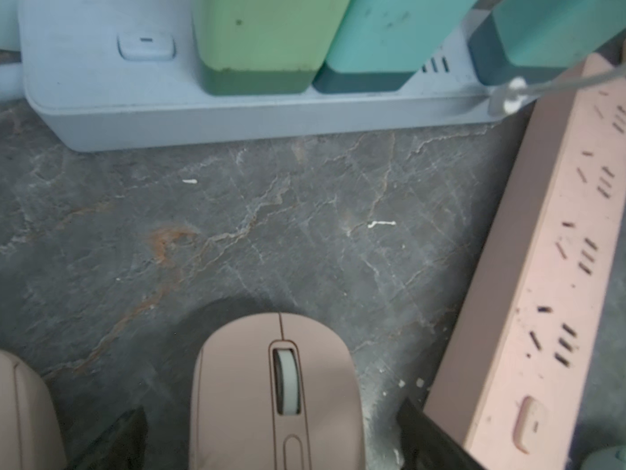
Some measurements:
Q: I want to know the distance between the gripper fingertips and the blue power strip.
A: 10 cm
B: 1 cm
C: 5 cm
D: 2 cm
A: A: 10 cm
Q: How much distance separates the camera from the pink mouse?
A: 20 cm
B: 9 cm
A: B: 9 cm
